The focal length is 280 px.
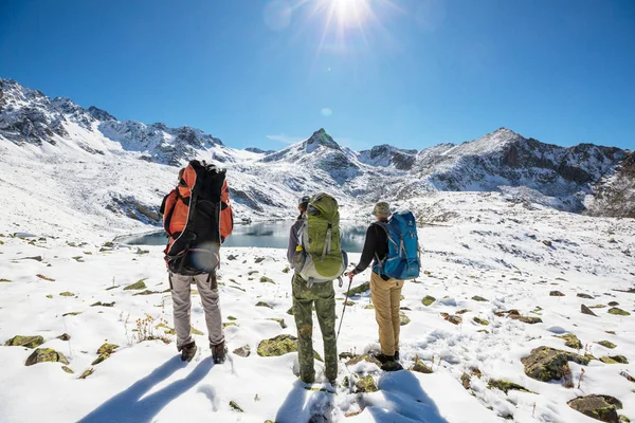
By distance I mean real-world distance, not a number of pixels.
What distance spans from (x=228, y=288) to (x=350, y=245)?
3738 cm

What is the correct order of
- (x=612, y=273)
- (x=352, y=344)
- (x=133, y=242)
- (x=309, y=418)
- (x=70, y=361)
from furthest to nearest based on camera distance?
(x=133, y=242)
(x=612, y=273)
(x=352, y=344)
(x=70, y=361)
(x=309, y=418)

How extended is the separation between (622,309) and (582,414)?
28.0 feet

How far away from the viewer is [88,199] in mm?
65312

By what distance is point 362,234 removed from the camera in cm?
6569

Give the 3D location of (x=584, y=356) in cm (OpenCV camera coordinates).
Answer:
(546, 297, 566)

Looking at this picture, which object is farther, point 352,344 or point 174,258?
point 352,344

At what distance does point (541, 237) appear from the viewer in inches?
1334

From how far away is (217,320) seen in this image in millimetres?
4801

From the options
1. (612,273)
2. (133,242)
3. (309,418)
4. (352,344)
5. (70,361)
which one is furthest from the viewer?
(133,242)

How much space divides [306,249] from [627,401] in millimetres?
5592

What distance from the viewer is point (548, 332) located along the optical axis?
7.23 m

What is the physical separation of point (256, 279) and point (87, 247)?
43.2 ft

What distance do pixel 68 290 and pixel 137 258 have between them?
7.20 meters

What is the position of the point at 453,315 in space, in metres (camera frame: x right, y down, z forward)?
(4.15, 3.18, 8.45)

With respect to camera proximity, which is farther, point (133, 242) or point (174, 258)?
point (133, 242)

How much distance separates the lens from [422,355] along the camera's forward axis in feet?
18.8

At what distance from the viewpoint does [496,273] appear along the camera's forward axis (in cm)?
2011

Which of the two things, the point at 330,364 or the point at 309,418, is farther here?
the point at 330,364

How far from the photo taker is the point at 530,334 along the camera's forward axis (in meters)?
7.09

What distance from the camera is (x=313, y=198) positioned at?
4.33 metres

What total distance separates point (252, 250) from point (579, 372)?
26.5m

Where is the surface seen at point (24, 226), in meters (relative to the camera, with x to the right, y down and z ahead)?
(-32.88, 1.72, 31.14)
